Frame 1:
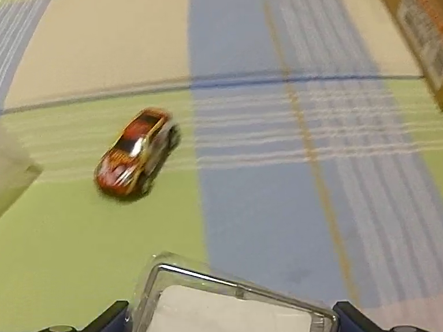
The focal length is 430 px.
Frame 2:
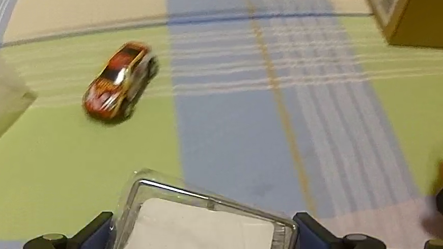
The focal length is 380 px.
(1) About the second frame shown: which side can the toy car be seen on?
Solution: left
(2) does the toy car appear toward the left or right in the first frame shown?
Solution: left
